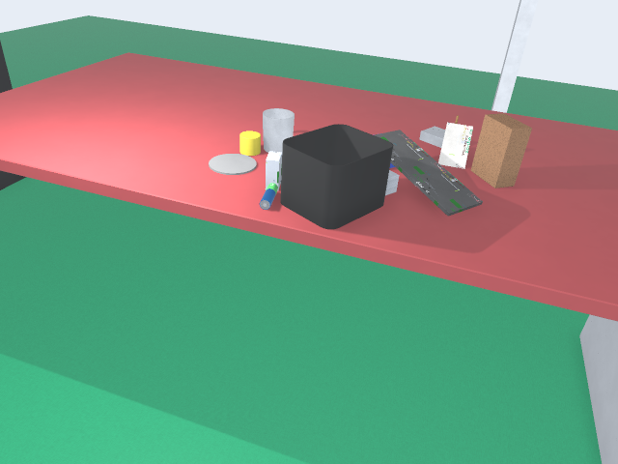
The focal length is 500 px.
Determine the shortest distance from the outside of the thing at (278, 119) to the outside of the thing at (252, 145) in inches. 0.3 inches
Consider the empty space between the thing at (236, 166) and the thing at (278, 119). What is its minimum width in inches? 2.1 inches
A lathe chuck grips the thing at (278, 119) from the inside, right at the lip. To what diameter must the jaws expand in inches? 2.7 inches
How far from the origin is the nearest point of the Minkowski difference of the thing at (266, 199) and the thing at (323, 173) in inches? 0.4 inches
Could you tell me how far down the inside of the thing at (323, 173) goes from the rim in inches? 4.7 inches
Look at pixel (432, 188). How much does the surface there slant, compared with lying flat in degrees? 13 deg
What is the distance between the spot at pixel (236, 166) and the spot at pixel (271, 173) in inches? 4.9 inches
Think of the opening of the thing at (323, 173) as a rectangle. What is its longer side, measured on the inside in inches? 6.4 inches
